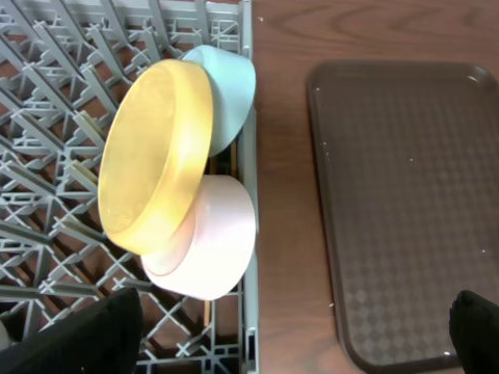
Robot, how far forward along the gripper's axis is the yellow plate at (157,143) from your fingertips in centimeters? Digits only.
17.8
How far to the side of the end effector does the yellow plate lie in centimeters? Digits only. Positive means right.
-10.8
